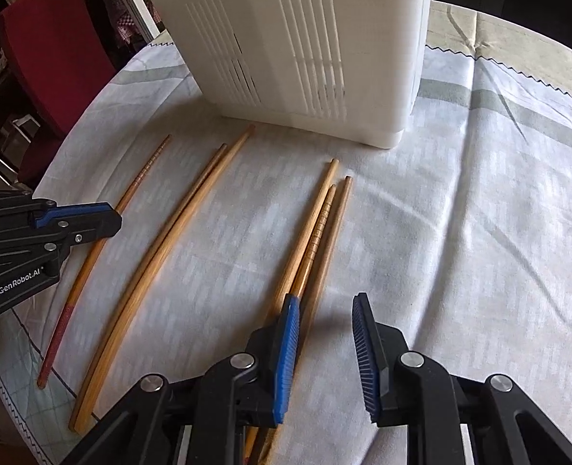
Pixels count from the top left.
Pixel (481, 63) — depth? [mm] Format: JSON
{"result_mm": 172}
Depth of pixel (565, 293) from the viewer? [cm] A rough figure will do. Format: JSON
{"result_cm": 10}
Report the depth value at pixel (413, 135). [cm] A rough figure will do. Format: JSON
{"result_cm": 16}
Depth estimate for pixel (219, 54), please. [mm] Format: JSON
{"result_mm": 137}
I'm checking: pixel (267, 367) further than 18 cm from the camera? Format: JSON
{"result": false}
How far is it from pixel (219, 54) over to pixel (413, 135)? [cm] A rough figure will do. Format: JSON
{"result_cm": 12}
